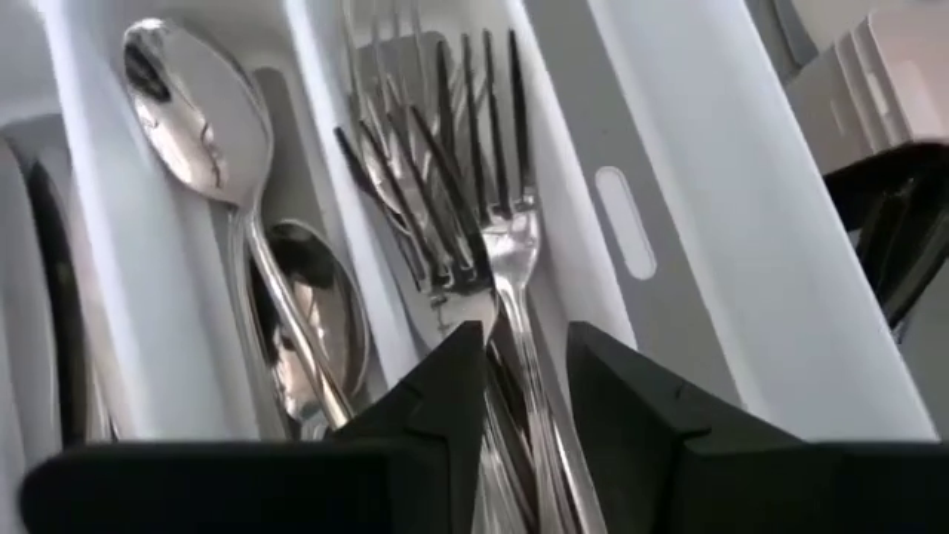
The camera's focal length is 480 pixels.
To aim straight at the fork handles at <525, 347>, how far up or down in the tool frame should the gripper travel? Use a full sentence.
Answer:
The gripper's vertical error to the fork handles at <525, 347>, expressed in its own frame, is 1.6 centimetres down.
How far ahead along the tool axis is the fork handles at <525, 347> from the TCP? Use a full sentence.
Answer:
In the gripper's forward direction, the gap from the tips to the fork handles at <525, 347> measures 2.7 centimetres.
